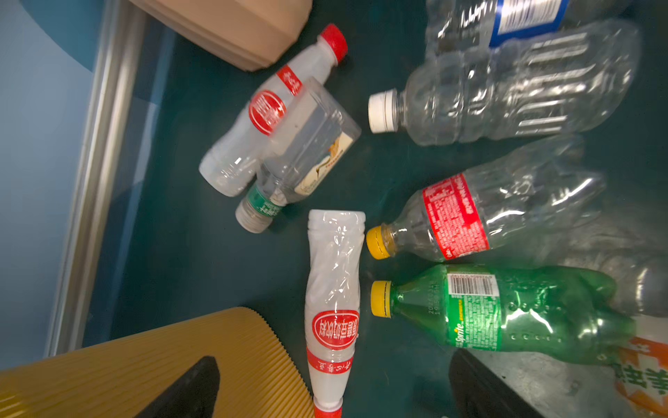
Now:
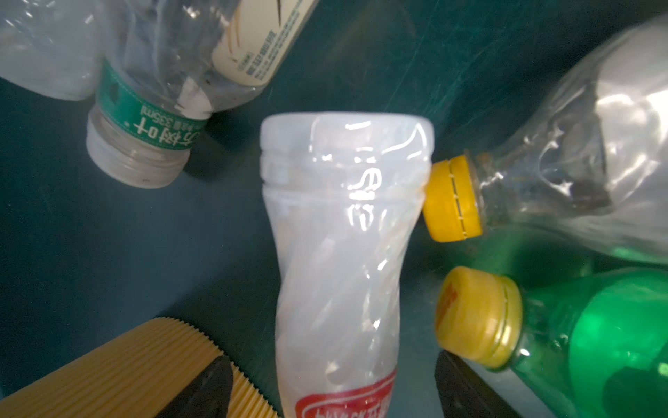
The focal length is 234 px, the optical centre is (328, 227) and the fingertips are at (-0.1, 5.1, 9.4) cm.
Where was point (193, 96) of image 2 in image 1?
[283, 198]
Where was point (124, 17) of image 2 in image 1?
[264, 173]
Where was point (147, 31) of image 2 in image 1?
[276, 181]
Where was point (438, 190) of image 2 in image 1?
[371, 237]
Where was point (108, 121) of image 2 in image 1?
[249, 205]
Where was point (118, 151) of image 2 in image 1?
[248, 214]
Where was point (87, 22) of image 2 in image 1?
[249, 172]
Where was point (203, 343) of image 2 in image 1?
[262, 323]
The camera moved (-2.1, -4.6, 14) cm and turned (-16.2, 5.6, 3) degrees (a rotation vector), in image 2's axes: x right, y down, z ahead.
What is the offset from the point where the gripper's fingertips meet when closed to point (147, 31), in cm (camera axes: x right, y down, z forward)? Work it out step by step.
In image 1: (276, 181)
Lens distortion: small
With the camera's turn undone = (276, 181) rotated by (16.2, -5.6, -3) degrees = (240, 107)
Disparity in x = 240 − 147 = 93 px
Pixels from centre = 240 − 328 = -88 px
Depth = (focal length × move right − pixels from centre × move ahead) ÷ disparity = (234 × (-2.1) − (-88) × 14) ÷ 93 = (-491.4 − (-1232)) ÷ 93 = 740.6 ÷ 93 = 8.0 cm
Right of the camera ≈ -6.2 cm
Down from the camera ≈ -6.2 cm
From the fingertips = (right, down, depth) − fingertips = (-6.2, -6.2, 8.0) − (-0.1, 5.1, 9.4) = (-6.1, -11.3, -1.4) cm
Is that point where the fingertips would close? no
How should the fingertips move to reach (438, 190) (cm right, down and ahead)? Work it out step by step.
In image 1: (371, 237)
Lens distortion: small
With the camera's turn undone = (371, 237) rotated by (16.2, -5.6, -3) degrees = (347, 168)
Disparity in x = 347 − 438 = -91 px
Pixels from centre = 347 − 328 = 19 px
Depth = (focal length × move right − pixels from centre × move ahead) ÷ disparity = (234 × (-2.1) − 19 × 14) ÷ (-91) = (-491.4 − 266) ÷ (-91) = -757.4 ÷ (-91) = 8.3 cm
Right of the camera = (x − centre x) × depth ÷ focal length = (438 − 328) × 8.3 ÷ 234 = 3.9 cm
Down from the camera = (y − centre y) × depth ÷ focal length = (190 − 227) × 8.3 ÷ 234 = -1.3 cm
From the fingertips = (right, down, depth) − fingertips = (3.9, -1.3, 8.3) − (-0.1, 5.1, 9.4) = (4.0, -6.4, -1.1) cm
Is that point where the fingertips would close? no
